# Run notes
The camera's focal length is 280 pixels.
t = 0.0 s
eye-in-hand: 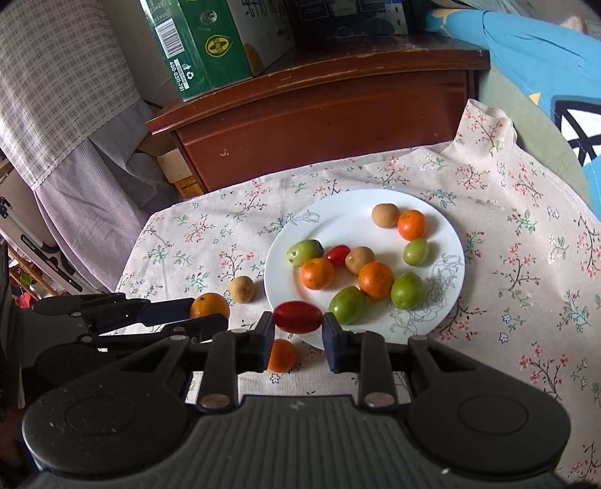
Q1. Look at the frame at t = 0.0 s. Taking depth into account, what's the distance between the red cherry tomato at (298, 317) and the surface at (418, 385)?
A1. 0.079 metres

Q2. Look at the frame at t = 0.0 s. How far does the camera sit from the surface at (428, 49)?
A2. 0.245 metres

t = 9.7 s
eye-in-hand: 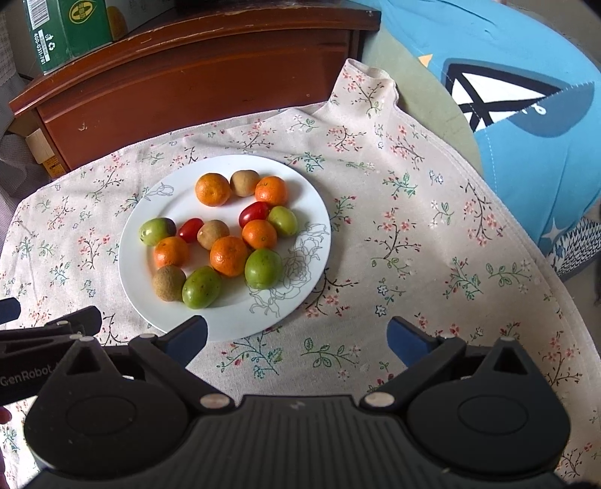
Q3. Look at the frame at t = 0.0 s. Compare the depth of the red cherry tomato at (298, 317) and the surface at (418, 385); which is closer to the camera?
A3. The surface at (418, 385)

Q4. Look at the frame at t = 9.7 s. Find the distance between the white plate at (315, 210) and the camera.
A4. 0.262 metres

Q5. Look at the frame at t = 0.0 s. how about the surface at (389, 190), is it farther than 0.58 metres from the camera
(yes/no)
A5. No

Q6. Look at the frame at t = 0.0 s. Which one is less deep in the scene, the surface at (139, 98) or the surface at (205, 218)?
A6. The surface at (205, 218)

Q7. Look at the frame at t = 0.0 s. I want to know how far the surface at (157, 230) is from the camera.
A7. 0.435 metres

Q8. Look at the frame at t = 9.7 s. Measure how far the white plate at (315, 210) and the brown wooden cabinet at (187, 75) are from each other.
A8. 0.231 metres

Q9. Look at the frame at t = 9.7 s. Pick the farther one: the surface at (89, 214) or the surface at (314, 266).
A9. The surface at (89, 214)

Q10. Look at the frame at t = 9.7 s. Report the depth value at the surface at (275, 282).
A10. 0.218 metres

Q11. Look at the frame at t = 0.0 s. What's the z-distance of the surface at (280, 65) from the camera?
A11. 0.315 metres

